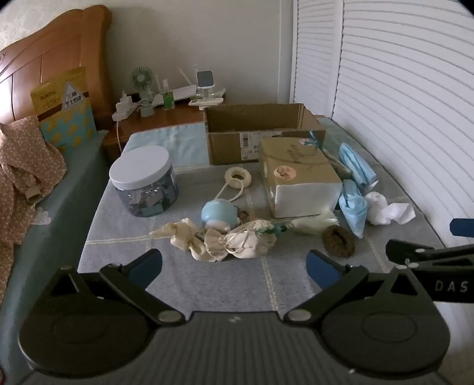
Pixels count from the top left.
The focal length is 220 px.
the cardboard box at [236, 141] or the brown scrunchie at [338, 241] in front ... The brown scrunchie
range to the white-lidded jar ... 27.5 cm
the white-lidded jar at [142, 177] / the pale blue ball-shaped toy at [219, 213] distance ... 11.5 cm
